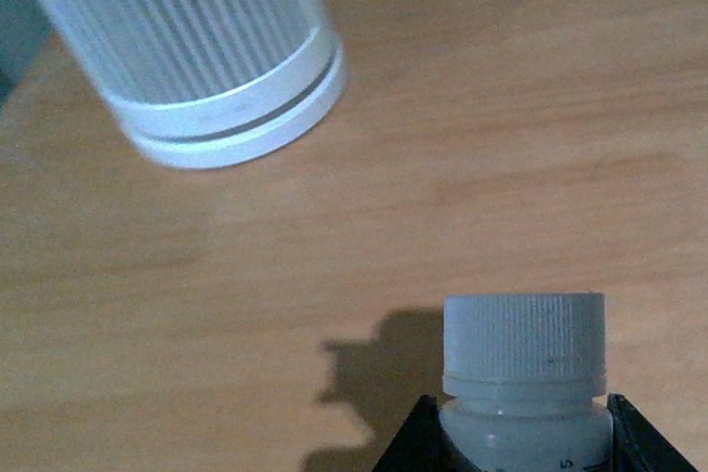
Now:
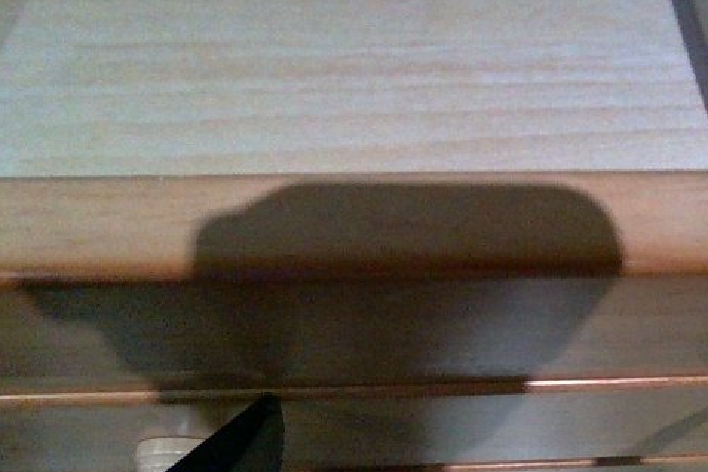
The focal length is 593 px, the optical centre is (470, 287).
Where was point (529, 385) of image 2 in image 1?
out of view
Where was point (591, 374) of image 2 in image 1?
out of view
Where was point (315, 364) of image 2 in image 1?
out of view
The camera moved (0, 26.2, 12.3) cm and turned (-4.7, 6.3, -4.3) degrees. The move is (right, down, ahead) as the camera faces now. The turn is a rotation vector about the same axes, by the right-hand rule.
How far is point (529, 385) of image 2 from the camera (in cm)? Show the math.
Same point in image 1: out of view, so can't triangulate
Estimated depth: about 10.2 cm
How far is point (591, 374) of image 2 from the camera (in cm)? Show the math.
Same point in image 1: out of view, so can't triangulate
Estimated depth: about 9.9 cm
